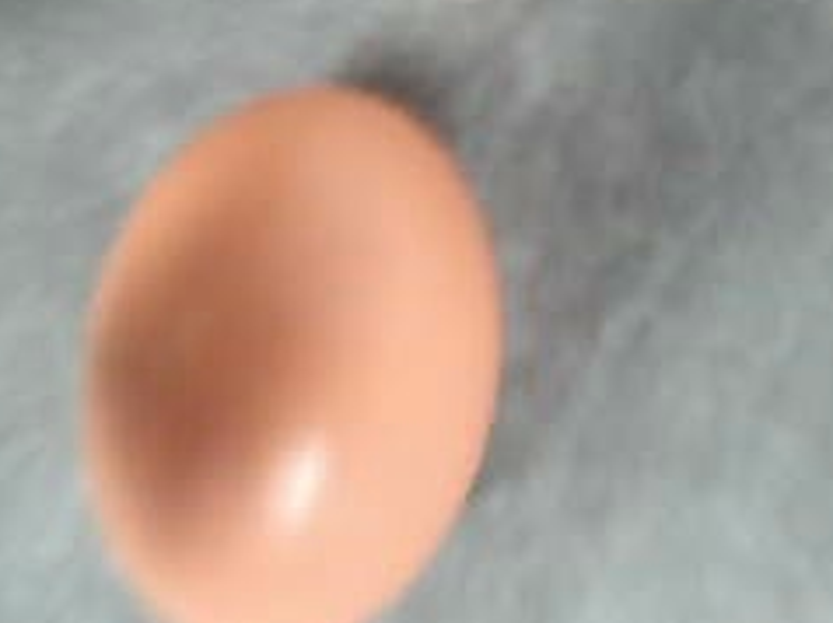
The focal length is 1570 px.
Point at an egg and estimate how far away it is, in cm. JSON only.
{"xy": [295, 369], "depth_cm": 15.5}
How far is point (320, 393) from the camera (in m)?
0.155
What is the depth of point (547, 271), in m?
0.187
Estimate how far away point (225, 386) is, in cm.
15.6
